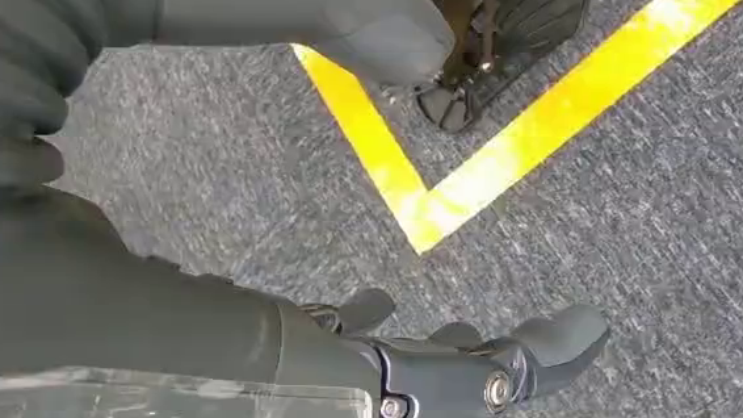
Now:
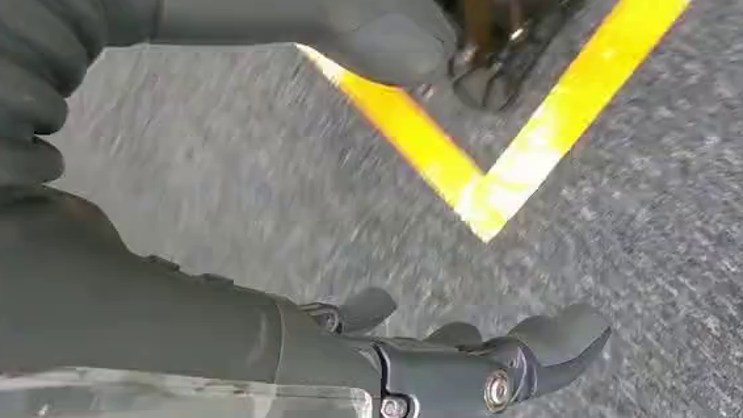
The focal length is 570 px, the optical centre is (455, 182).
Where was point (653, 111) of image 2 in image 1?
[597, 165]
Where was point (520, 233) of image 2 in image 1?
[452, 252]
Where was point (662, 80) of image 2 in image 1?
[611, 139]
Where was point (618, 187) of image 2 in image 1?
[551, 229]
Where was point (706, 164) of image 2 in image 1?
[635, 226]
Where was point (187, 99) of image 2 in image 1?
[147, 46]
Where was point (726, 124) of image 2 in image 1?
[662, 192]
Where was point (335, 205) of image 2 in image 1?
[278, 187]
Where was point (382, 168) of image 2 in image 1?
[332, 162]
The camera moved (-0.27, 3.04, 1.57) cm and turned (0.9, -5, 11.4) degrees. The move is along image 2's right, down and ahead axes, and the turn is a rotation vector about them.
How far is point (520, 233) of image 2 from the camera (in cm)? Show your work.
Match in image 1: (452, 252)
Lens distortion: small
With the camera's turn undone = (452, 252) rotated by (-0.9, 5, -11.4) degrees = (516, 256)
Disparity in y = 256 - 233 = 23 px
Pixels from centre = 256 - 182 = 74 px
Depth = (focal length × move down - pixels from centre × move ahead) / disparity = (570 × 3.04 - 74 × 1.57) / 23 = (1732.8 - 116.18) / 23 = 1616.62 / 23 = 70.3 cm
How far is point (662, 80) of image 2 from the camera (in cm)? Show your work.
Match in image 1: (611, 139)
Lens distortion: small
With the camera's turn undone = (611, 139) rotated by (-0.9, 5, -11.4) degrees = (654, 111)
Disparity in y = 111 - 80 = 31 px
Pixels from centre = 111 - 182 = -71 px
Depth = (focal length × move down - pixels from centre × move ahead) / disparity = (570 × 3.04 - (-71) × 1.57) / 31 = (1732.8 - (-111.47)) / 31 = 1844.27 / 31 = 59.5 cm
